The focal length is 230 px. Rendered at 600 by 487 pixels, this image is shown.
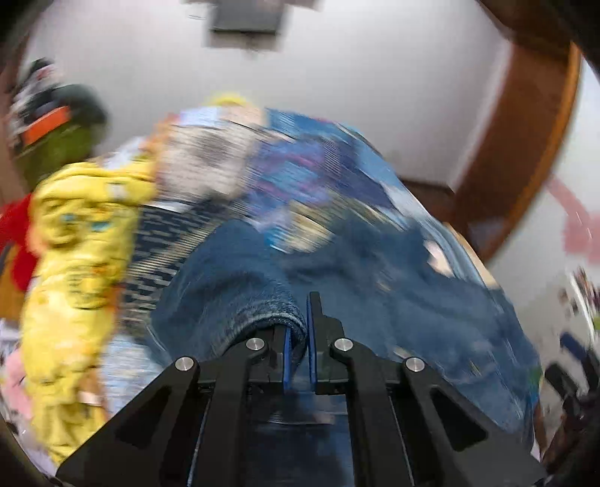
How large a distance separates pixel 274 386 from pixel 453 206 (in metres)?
2.46

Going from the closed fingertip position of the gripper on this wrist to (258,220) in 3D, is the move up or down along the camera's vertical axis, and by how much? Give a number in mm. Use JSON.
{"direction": "up", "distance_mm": 74}

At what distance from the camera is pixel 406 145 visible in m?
1.66

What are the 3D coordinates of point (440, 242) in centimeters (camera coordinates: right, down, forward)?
(31.1, -0.1, 44.6)

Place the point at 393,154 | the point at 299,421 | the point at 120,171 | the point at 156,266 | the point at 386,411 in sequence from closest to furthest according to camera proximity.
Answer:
the point at 386,411, the point at 299,421, the point at 156,266, the point at 120,171, the point at 393,154

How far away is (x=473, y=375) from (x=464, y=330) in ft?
0.28

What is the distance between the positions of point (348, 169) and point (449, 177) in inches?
82.76

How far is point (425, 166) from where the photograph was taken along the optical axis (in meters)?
1.86

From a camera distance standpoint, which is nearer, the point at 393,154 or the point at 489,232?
the point at 489,232

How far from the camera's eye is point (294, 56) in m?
1.04

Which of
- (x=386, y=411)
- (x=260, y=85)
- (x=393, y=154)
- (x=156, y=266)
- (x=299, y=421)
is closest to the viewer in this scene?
(x=386, y=411)

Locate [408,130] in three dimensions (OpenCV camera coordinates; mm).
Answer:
(873, -900, 1556)

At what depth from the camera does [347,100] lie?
4.331ft

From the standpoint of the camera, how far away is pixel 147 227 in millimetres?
311

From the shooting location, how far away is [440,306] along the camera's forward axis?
0.31 m

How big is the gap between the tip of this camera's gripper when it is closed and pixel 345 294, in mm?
177

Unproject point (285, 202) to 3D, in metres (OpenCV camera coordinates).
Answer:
(-0.030, -0.078, 0.442)

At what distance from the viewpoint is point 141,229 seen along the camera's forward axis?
30.6 cm

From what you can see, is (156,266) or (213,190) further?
(213,190)

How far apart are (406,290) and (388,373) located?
11.12 inches

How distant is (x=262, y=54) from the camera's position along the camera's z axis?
99.4 centimetres

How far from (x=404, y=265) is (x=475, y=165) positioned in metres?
2.13

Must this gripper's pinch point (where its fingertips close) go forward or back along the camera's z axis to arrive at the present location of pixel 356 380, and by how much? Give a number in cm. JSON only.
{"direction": "back", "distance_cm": 7.1}

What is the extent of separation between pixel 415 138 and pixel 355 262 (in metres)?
1.81

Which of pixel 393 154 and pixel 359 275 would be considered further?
pixel 393 154

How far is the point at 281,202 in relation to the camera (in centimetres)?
44.4

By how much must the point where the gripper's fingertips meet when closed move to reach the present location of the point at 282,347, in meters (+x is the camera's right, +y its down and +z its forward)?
(-0.007, 0.005, -0.050)
